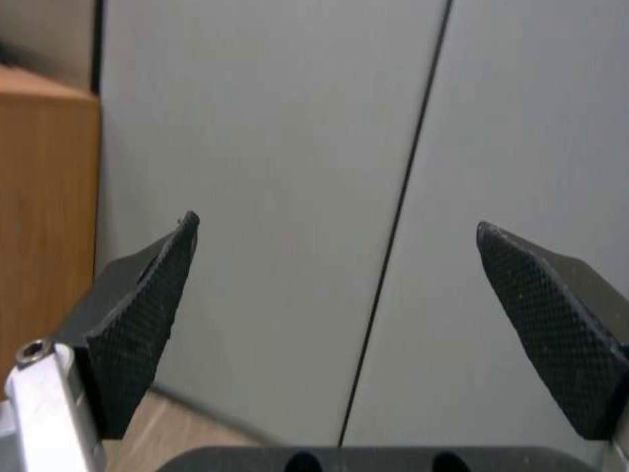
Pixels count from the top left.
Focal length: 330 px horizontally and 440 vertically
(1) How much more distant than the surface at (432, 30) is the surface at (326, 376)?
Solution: 4.9 inches
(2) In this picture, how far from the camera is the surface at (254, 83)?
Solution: 20.7 inches
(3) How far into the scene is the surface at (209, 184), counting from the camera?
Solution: 22.4 inches
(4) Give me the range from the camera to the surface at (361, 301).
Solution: 22.0 inches
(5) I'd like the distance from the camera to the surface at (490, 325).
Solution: 20.7 inches
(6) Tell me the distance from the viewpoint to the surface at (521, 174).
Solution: 18.9 inches
